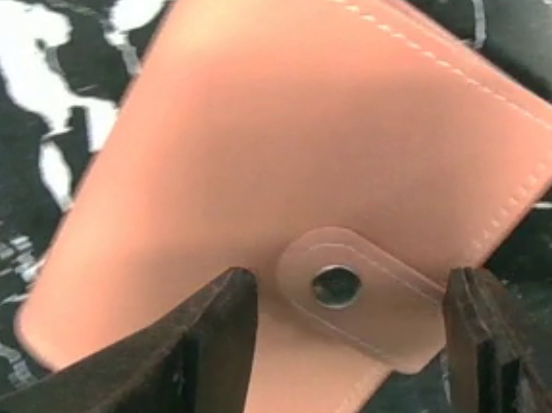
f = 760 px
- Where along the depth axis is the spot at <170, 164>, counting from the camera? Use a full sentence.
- The spot at <170, 164> is at a depth of 5.8 inches.
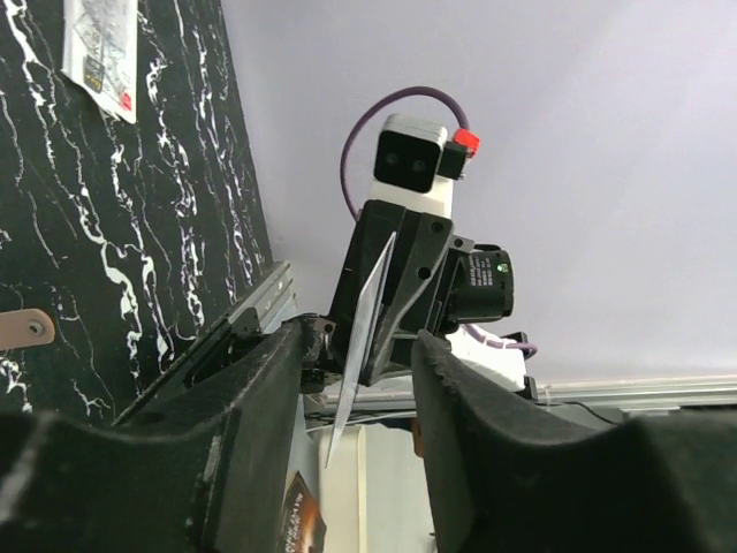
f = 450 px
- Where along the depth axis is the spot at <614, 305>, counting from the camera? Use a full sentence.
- The spot at <614, 305> is at a depth of 30.4 inches.
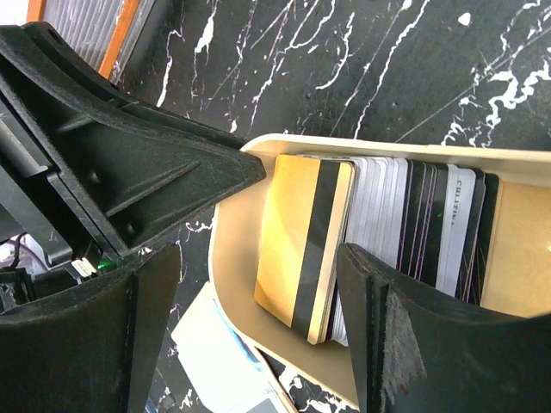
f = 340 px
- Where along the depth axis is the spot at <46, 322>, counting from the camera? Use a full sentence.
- The spot at <46, 322> is at a depth of 2.4 inches.
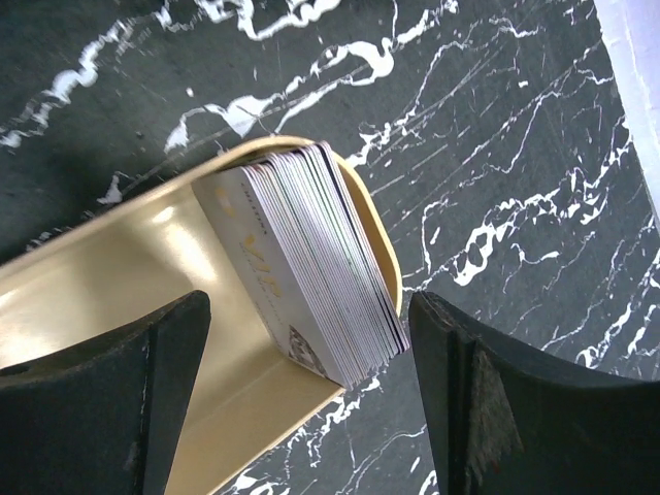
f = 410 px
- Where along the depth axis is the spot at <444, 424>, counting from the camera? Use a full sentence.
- The spot at <444, 424> is at a depth of 4.2 inches.
